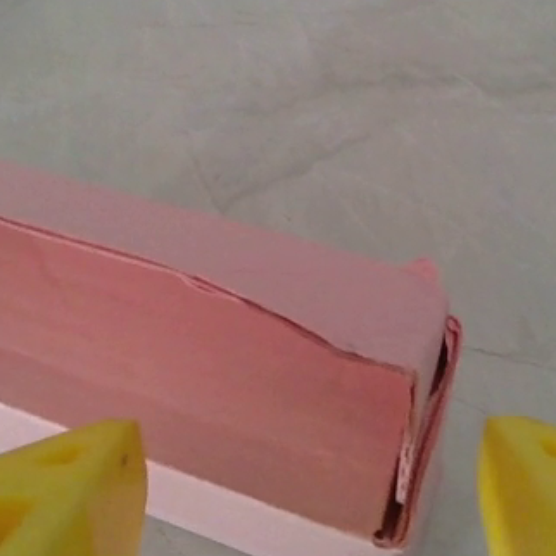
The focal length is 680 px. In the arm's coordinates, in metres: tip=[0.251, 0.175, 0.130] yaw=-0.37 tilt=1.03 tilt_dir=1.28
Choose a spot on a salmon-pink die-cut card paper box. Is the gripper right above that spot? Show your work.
Salmon-pink die-cut card paper box: at (18, 303)
Spot straight below the gripper: (323, 474)
Offset right in the picture ≈ -0.059 m
Offset up in the picture ≈ 0.033 m
Picture right, in the arm's axes = (cos(yaw), sin(yaw)) = (cos(-0.37), sin(-0.37)) = (0.932, -0.362)
Picture up, in the arm's axes = (-sin(yaw), cos(yaw)) = (0.362, 0.932)
Move = offset right × picture right + offset up × picture up = -0.059 × (0.932, -0.362) + 0.033 × (0.362, 0.932) = (-0.043, 0.052) m
Target = tip + move = (0.251, 0.175) + (-0.043, 0.052) = (0.208, 0.227) m
Length of the move = √((-0.043)² + 0.052²) = 0.067 m
Lined up (within 0.02 m)? 0.067 ≥ 0.02, so no
